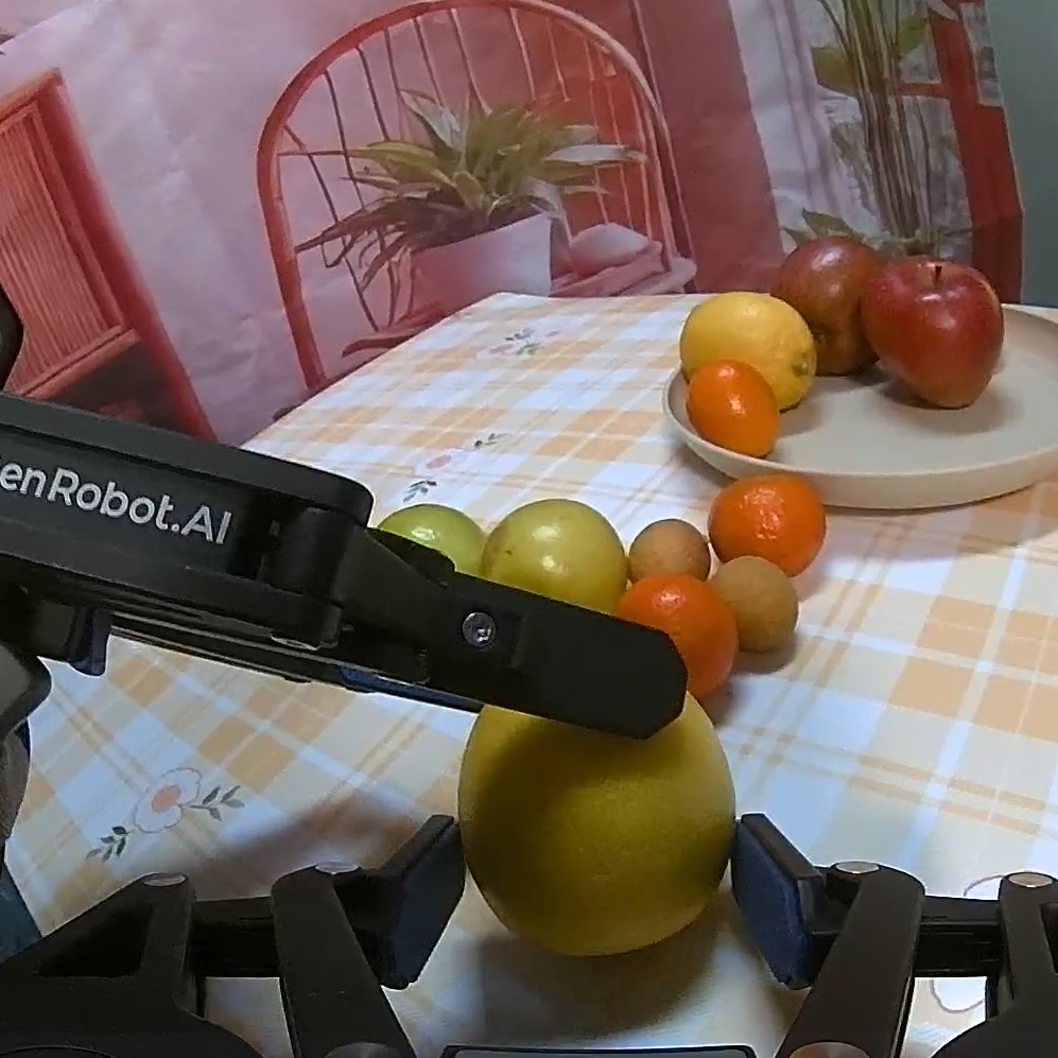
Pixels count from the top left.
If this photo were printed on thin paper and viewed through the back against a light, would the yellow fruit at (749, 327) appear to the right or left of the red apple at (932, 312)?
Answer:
right
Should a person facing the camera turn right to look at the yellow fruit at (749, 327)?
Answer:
no
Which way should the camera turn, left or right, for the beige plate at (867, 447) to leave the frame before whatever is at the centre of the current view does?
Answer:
left
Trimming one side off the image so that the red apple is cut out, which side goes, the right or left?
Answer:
right
